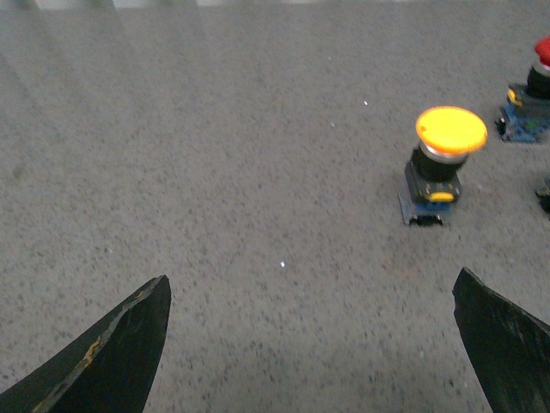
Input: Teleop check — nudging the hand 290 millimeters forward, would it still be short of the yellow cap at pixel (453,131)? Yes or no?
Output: no
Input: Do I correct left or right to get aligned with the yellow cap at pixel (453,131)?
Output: Looks like right.
